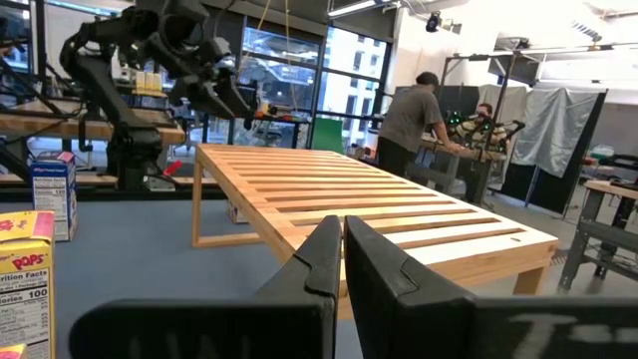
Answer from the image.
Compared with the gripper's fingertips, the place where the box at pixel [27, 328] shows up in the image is lower.
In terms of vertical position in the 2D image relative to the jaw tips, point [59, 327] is further down.
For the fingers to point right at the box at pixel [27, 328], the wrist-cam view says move down.
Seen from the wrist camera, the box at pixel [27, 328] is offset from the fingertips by 244 mm to the left.
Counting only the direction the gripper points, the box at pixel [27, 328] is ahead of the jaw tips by 105 mm.
